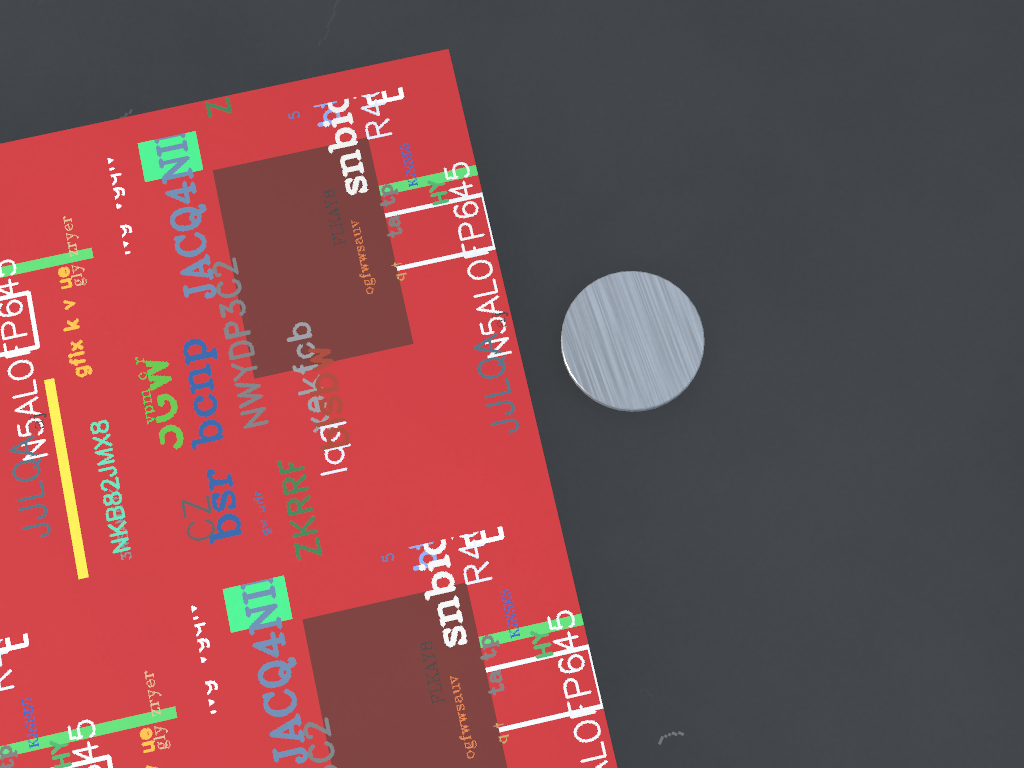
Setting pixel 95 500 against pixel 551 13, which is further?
pixel 551 13

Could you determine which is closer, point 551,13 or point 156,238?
point 156,238

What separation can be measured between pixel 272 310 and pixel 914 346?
115 mm

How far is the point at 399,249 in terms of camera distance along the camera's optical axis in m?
0.304

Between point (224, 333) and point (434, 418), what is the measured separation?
39mm

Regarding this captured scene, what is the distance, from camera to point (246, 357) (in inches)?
11.78

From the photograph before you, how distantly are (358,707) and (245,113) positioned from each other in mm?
105

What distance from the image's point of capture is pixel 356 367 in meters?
0.299

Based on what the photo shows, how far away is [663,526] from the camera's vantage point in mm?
311

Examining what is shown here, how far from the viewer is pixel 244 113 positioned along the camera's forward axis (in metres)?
0.309

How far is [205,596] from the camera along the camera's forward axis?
29.0 cm

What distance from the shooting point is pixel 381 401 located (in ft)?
0.977

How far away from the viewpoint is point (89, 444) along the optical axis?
0.296 m

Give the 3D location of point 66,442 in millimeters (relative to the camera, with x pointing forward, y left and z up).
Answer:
(296, 75, -10)

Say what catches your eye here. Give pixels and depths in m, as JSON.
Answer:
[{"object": "coin", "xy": [632, 341], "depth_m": 0.316}]

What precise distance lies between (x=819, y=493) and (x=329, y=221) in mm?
98

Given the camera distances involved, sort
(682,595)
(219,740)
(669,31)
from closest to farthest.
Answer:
1. (219,740)
2. (682,595)
3. (669,31)

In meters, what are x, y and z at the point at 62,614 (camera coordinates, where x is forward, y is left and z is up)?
(0.290, 0.074, -0.038)
